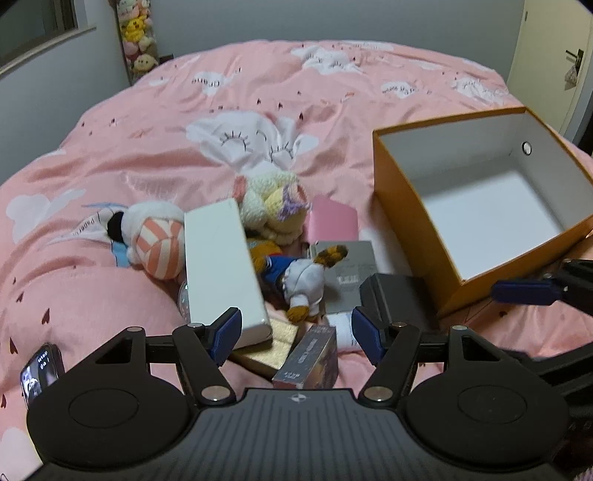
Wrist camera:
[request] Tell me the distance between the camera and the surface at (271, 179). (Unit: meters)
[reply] 0.308 m
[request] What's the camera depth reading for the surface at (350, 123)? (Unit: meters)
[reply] 0.443 m
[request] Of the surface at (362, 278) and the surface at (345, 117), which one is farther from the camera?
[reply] The surface at (345, 117)
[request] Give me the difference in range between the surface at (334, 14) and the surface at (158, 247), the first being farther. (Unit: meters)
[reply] 1.193 m
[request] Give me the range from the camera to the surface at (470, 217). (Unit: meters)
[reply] 0.354 m
